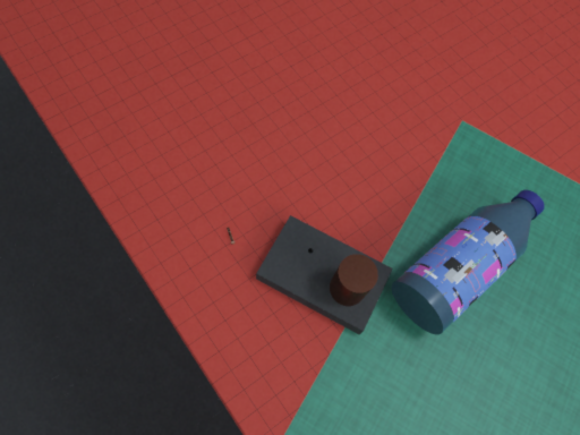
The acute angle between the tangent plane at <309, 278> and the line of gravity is 90 deg.
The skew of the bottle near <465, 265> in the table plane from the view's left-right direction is 41 deg.
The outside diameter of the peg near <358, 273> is 0.04 meters.
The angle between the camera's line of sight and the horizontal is 67 deg.
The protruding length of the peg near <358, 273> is 0.05 meters.
